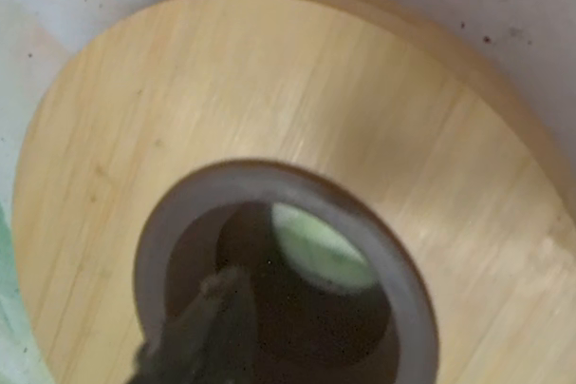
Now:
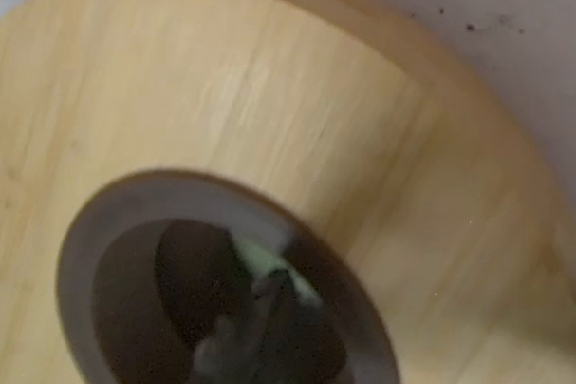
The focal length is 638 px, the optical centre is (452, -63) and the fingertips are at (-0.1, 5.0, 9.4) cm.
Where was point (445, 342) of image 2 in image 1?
[476, 298]
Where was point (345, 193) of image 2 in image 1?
[394, 170]
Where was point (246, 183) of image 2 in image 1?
[308, 168]
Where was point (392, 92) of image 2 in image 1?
[435, 83]
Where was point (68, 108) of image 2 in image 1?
[155, 111]
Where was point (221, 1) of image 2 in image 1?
[294, 13]
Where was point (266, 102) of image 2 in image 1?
[328, 96]
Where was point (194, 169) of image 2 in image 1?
[263, 158]
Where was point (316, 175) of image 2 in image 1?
[369, 157]
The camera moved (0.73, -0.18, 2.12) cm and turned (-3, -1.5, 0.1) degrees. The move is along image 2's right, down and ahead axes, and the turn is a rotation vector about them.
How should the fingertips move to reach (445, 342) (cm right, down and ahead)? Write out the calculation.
Same point in image 1: (476, 298)
Lens distortion: small
Without the rotation = (476, 298) rotated by (3, 1.5, -0.1) degrees = (492, 256)
Disparity in y = 256 - 342 = -86 px
Pixels from centre = 256 - (-63) = 319 px
Depth = (focal length × move down - pixels from centre × move ahead) / disparity = (638 × (-0.18) - 319 × 2.12) / (-86) = (-114.84 - 676.28) / (-86) = -791.12 / (-86) = 9.2 cm
Right of the camera ≈ -0.1 cm
Down from the camera ≈ 5.4 cm
Offset = (right, down, depth) - fingertips = (-0.1, 5.4, 9.2) - (-0.1, 5.0, 9.4) = (0.0, 0.4, -0.2) cm
Is that point where the fingertips would close? yes
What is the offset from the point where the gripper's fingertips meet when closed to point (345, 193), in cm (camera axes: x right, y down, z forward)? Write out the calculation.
Same point in image 1: (394, 170)
Lens distortion: small
Without the rotation = (394, 170) rotated by (3, 1.5, -0.1) degrees = (412, 132)
Disparity in x = 412 - 345 = 67 px
Pixels from centre = 412 - 452 = -40 px
Depth = (focal length × move right - pixels from centre × move ahead) / disparity = (638 × 0.73 - (-40) × 2.12) / 67 = (465.74 - (-84.8)) / 67 = 550.54 / 67 = 8.2 cm
Right of the camera ≈ -1.4 cm
Down from the camera ≈ 3.1 cm
Offset = (right, down, depth) - fingertips = (-1.4, 3.1, 8.2) - (-0.1, 5.0, 9.4) = (-1.3, -1.9, -1.2) cm
Is that point where the fingertips would close? no
